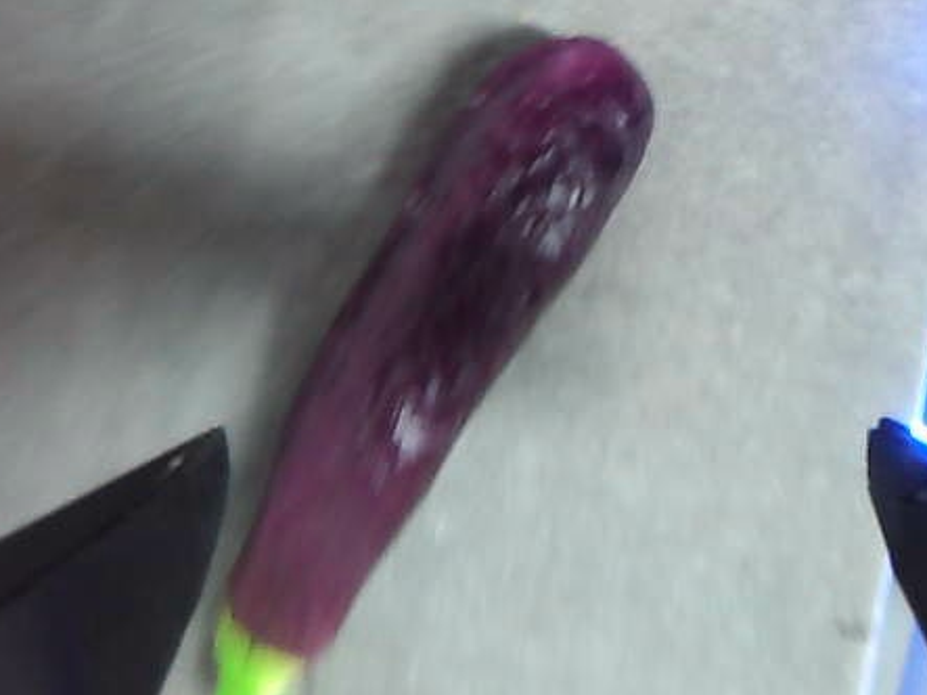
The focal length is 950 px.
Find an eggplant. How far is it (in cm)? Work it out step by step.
Position in the image: (505, 210)
Edge pixels: (220, 665), (609, 46)
Size in the image = √((609 - 220)² + (665 - 46)²) = 731 px
Real size ≈ 15.9 cm
Distance from the camera = focal length · real size / size in the image = 950 · 15.9 / 731 = 20.7 cm
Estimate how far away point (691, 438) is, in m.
0.24
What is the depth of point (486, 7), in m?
0.23
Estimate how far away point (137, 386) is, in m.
0.22
